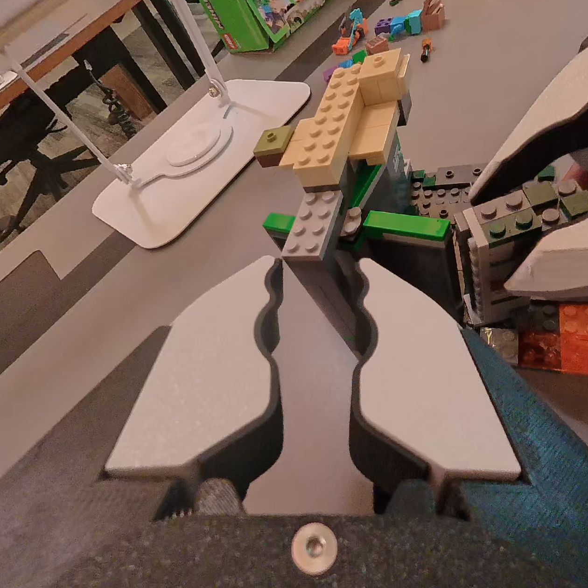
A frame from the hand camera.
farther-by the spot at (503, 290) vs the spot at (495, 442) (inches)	2.9
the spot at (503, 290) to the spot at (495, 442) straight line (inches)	3.6
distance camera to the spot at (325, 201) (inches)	5.7
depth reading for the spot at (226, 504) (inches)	2.3
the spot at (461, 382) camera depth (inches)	3.0
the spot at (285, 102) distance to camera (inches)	14.6
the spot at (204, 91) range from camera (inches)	19.0
